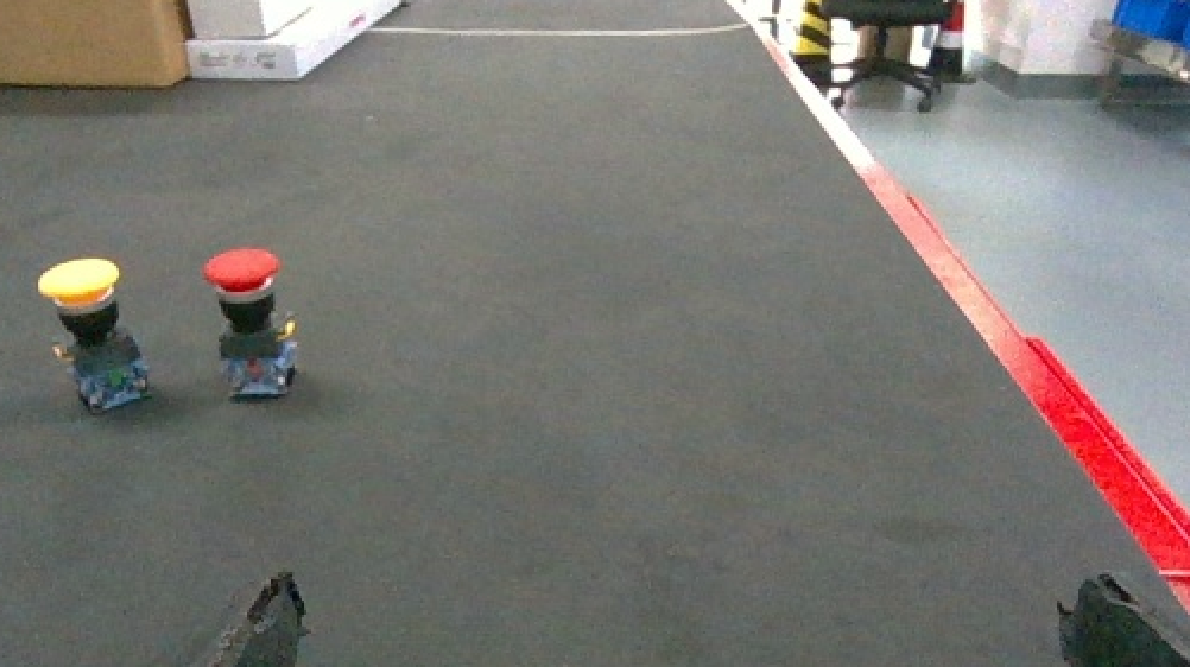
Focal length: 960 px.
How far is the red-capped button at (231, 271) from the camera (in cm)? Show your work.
Actual size ≈ 3.8 cm
Opposite edges: (205, 271), (276, 271)
Size in pixels = 276 − 205 = 71 px
Distance from the camera = focal length × actual size ÷ size in pixels = 960 × 3.8 ÷ 71 = 51.4 cm
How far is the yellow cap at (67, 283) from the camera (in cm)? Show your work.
Actual size ≈ 3.8 cm
Opposite edges: (39, 283), (115, 283)
Size in pixels = 115 − 39 = 76 px
Distance from the camera = focal length × actual size ÷ size in pixels = 960 × 3.8 ÷ 76 = 48.0 cm
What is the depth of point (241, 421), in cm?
51.9
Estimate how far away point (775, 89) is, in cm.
116.2
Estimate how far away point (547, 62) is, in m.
1.278
